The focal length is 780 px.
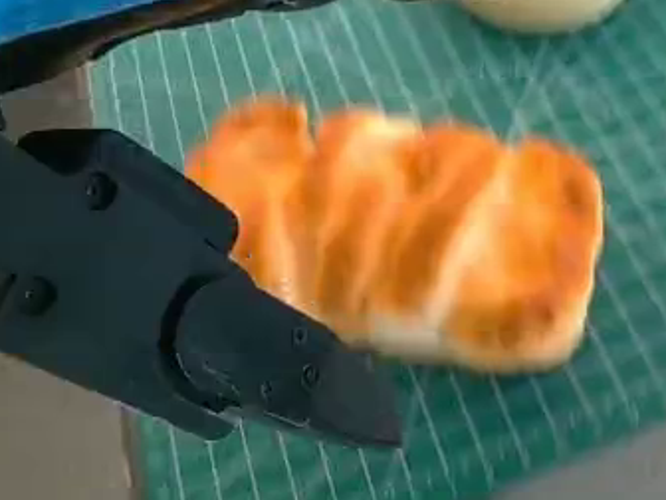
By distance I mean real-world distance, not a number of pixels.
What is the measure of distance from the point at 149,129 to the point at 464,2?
0.119 metres

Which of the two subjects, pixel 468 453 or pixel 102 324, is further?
pixel 468 453

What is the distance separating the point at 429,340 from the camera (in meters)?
0.184

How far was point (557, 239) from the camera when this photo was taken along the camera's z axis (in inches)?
7.13

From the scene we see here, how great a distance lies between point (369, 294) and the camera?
0.183m

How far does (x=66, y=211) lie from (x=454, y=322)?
11.5 centimetres

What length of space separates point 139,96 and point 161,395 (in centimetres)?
21.2

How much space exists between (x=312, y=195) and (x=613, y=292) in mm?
89

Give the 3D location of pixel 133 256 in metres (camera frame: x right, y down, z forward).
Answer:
(-0.022, 0.001, 0.088)

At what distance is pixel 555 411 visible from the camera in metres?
0.204

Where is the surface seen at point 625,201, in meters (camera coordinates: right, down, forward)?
(0.086, -0.014, 0.221)

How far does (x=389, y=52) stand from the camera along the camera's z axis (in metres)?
0.265

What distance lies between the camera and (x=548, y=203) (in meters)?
0.184

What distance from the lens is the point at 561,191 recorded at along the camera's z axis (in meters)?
0.185

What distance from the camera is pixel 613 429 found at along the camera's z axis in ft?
0.655

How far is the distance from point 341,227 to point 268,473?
0.246 feet

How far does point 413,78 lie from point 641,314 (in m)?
0.107

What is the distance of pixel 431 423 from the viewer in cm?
21.1

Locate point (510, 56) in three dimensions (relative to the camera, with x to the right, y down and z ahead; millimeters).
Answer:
(59, -65, 252)
